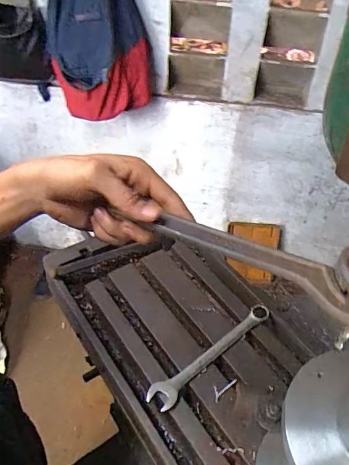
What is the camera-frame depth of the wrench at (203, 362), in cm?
57.9
